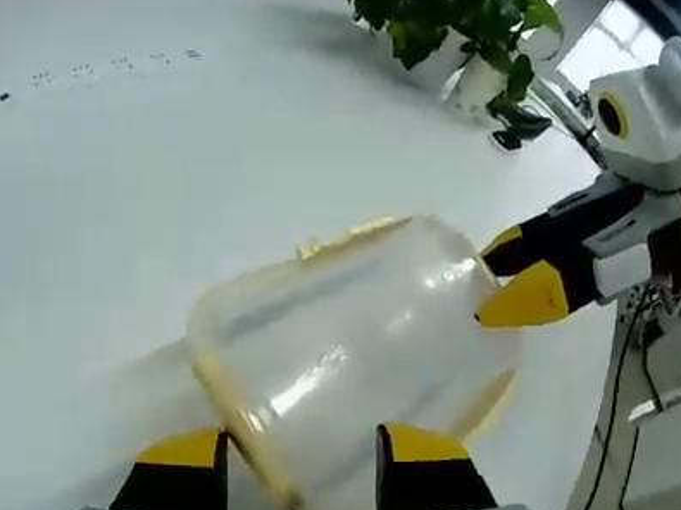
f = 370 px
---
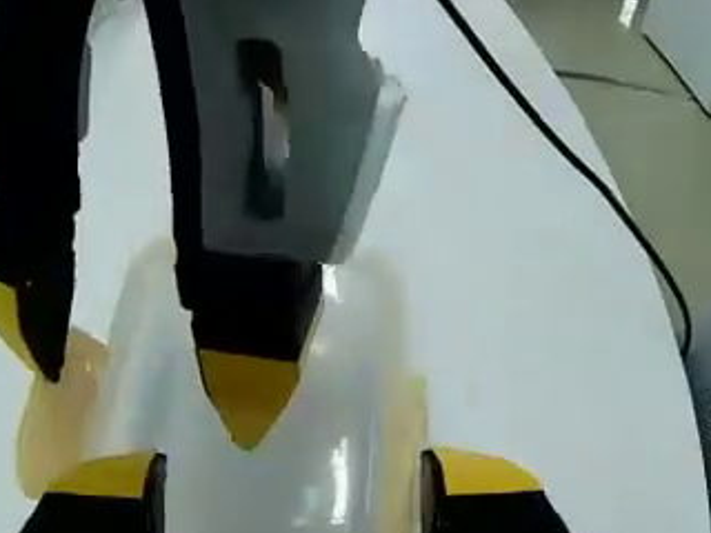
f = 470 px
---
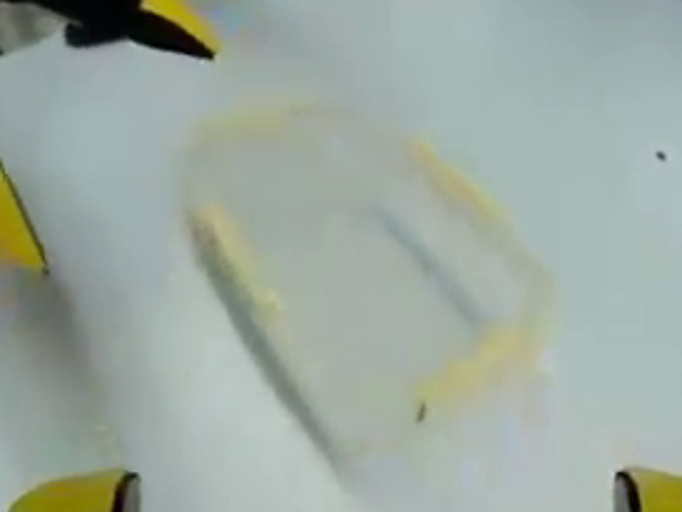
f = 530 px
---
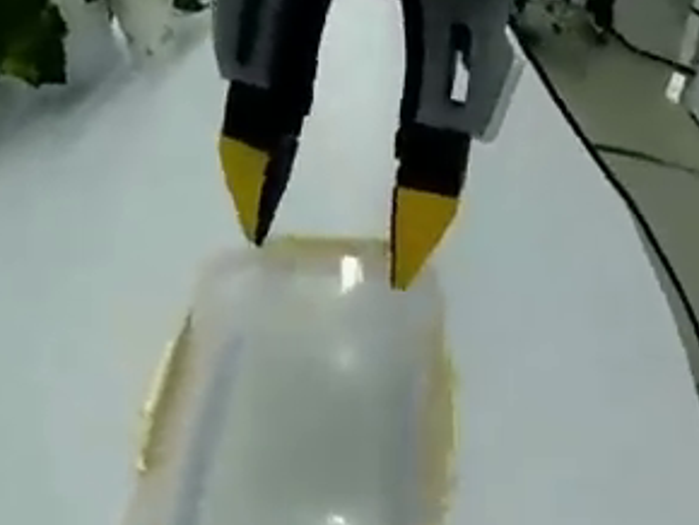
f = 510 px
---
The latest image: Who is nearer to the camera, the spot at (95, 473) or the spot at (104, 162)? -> The spot at (95, 473).
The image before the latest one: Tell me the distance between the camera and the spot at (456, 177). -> About 35.2 centimetres.
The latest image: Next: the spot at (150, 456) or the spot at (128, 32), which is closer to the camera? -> The spot at (150, 456).
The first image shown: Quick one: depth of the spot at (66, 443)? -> About 12.1 centimetres.
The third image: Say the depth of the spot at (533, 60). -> About 48.4 centimetres.
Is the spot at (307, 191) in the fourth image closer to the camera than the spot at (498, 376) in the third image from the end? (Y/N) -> N.
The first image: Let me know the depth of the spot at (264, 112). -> About 32.1 centimetres.
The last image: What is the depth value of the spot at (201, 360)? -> About 27.8 centimetres.
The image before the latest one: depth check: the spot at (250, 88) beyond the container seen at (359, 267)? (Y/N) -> Y.
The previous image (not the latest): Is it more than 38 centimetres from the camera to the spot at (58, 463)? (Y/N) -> N.
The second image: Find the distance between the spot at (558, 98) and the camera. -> About 37.5 centimetres.
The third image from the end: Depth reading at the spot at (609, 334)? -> About 25.1 centimetres.
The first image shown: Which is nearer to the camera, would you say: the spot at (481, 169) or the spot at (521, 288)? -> The spot at (521, 288).
